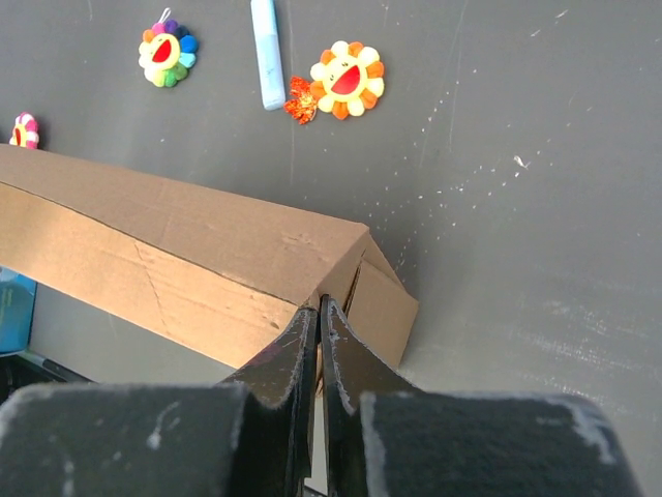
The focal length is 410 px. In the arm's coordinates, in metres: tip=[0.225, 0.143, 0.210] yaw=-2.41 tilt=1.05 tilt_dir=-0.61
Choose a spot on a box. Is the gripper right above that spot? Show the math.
Box: at (210, 268)
Spot straight below the gripper: (386, 307)
Error right in the image ≈ -0.052 m
Error up in the image ≈ 0.016 m
Image right, in the arm's axes = (cos(yaw), sin(yaw)) = (cos(-2.41), sin(-2.41)) = (-0.744, -0.668)
Image up, in the arm's axes = (-sin(yaw), cos(yaw)) = (0.668, -0.744)
Move = error right × image right + error up × image up = -0.052 × (-0.744, -0.668) + 0.016 × (0.668, -0.744) = (0.049, 0.023) m
Goal = tip + move = (0.225, 0.143) + (0.049, 0.023) = (0.274, 0.166) m
Length of the move = √(0.049² + 0.023²) = 0.054 m
Lined up (within 0.02 m)? 0.054 ≥ 0.02, so no
